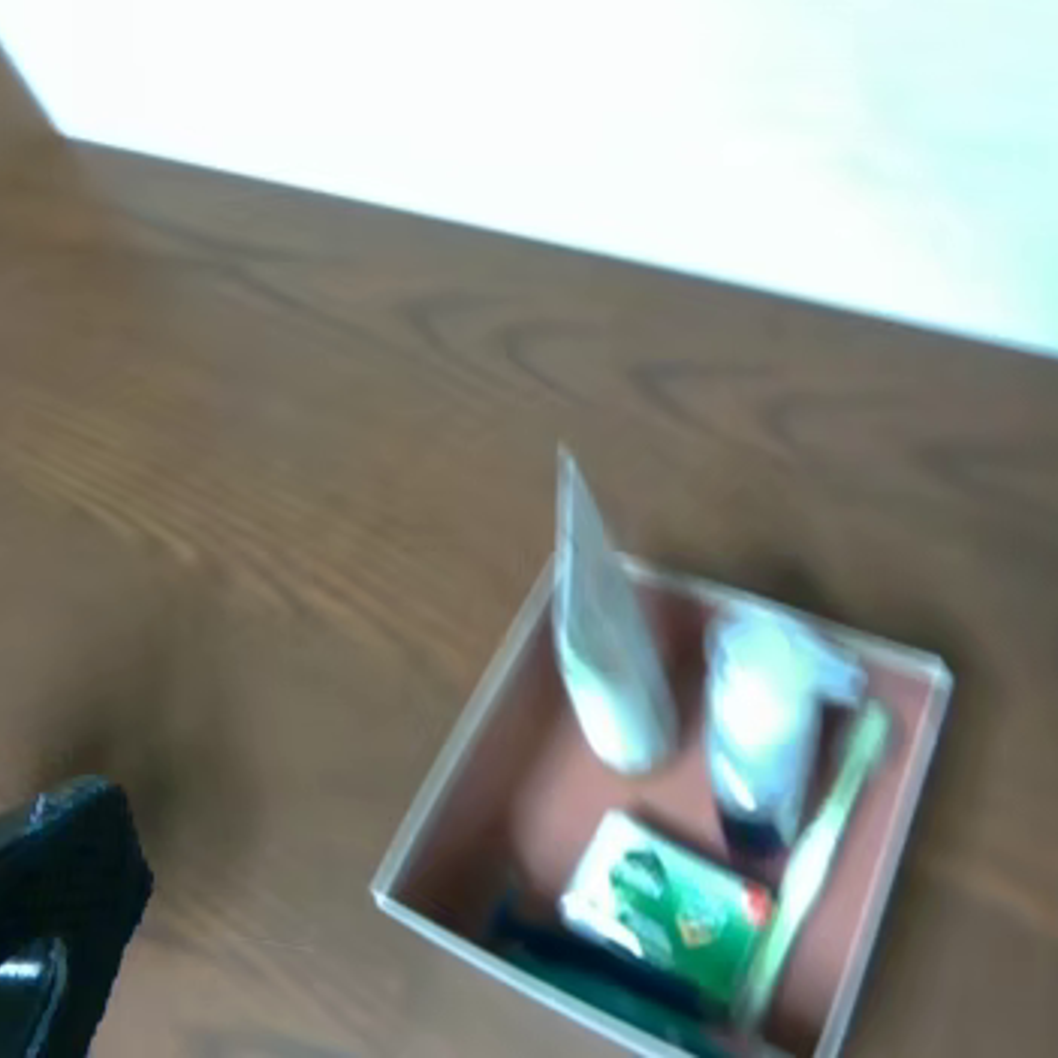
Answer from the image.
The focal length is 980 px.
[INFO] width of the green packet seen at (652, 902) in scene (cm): 5.2
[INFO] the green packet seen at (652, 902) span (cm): 8.9
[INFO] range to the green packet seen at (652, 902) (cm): 45.2
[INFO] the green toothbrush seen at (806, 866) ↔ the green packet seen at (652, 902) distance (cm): 7.5
